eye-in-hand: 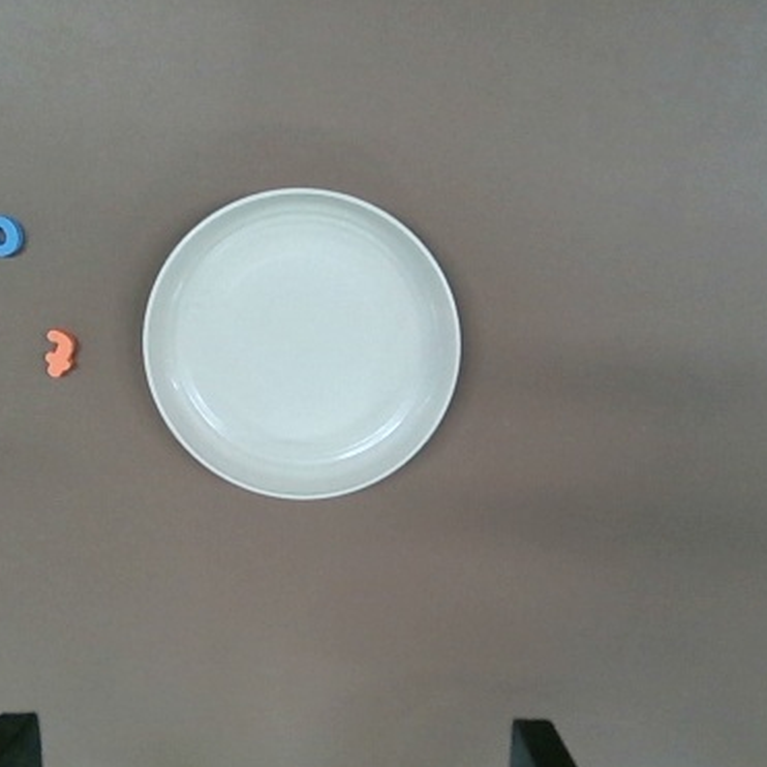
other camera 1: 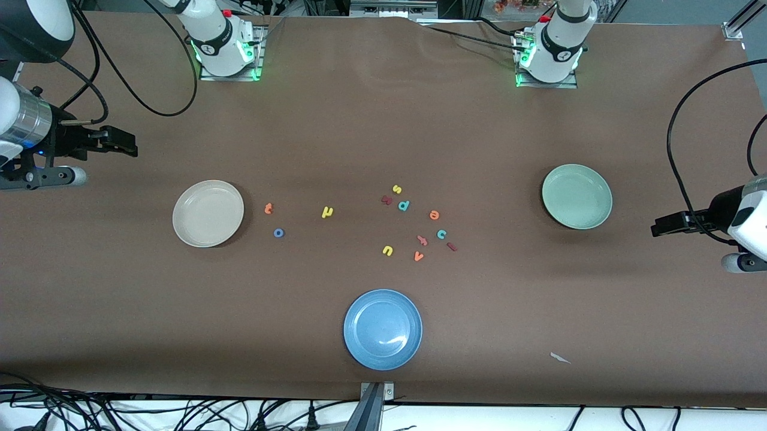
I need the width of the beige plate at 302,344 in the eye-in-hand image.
Roughly 7.9 inches
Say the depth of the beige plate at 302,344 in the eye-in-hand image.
Roughly 20.5 inches
